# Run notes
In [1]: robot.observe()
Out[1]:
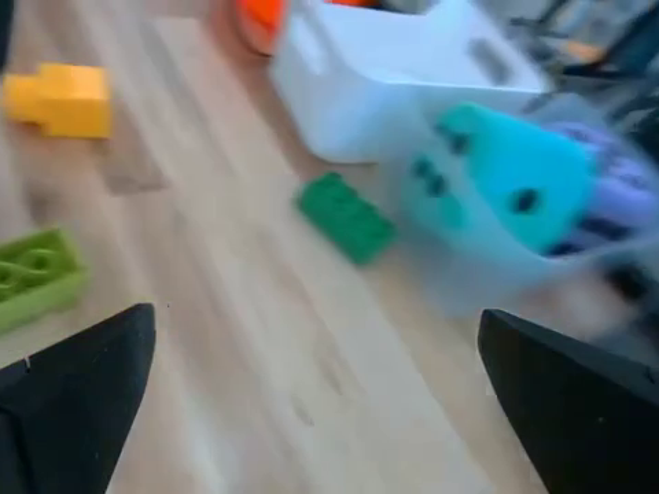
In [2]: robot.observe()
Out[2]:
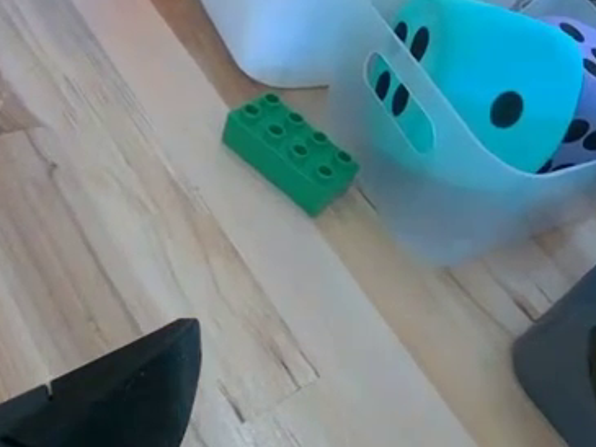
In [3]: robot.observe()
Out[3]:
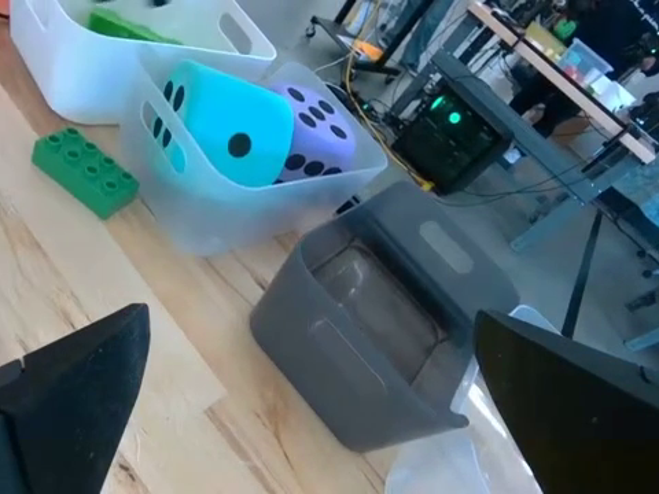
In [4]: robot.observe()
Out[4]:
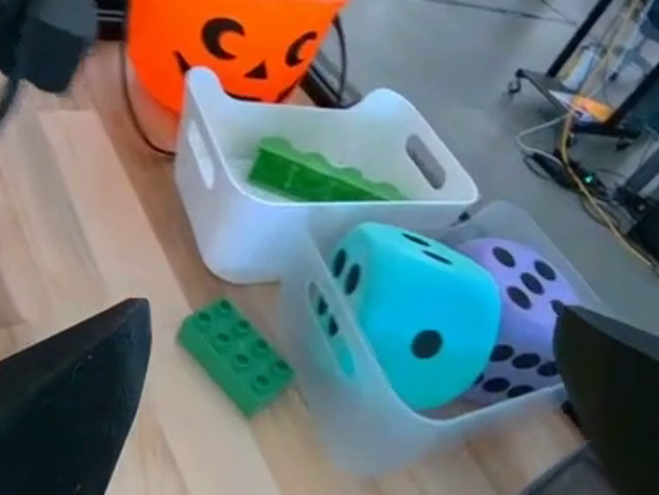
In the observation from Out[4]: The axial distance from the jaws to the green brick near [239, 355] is 16.7 centimeters.
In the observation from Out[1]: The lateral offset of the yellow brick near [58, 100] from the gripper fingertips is 13.7 centimeters left.
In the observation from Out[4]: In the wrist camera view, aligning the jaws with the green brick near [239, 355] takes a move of 4.7 centimeters left and 11.7 centimeters down.
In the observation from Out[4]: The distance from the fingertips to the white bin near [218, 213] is 23.7 centimeters.
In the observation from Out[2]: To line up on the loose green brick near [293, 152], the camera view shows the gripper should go up.
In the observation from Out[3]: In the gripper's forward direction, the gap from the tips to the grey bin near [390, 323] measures 24.3 centimeters.
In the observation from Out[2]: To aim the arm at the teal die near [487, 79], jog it 5.1 centimeters right and 4.5 centimeters up.
